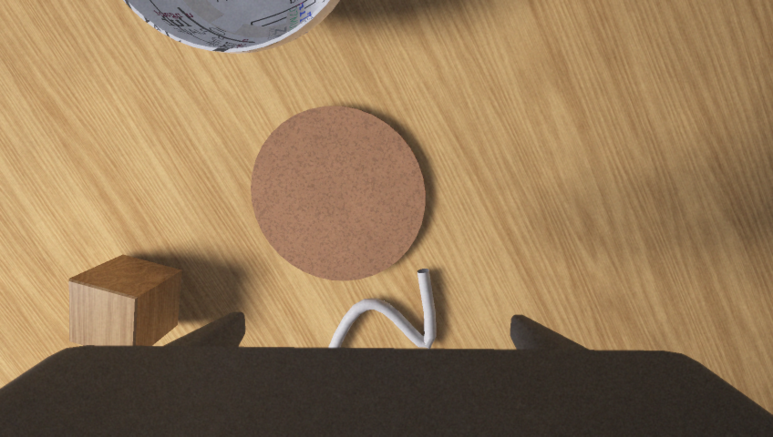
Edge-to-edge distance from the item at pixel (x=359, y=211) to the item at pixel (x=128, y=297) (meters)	0.059
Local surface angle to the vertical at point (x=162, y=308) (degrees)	0
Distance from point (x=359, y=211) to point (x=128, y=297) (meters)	0.123
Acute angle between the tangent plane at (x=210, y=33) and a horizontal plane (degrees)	63
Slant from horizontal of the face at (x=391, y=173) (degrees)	0
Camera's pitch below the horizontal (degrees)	74
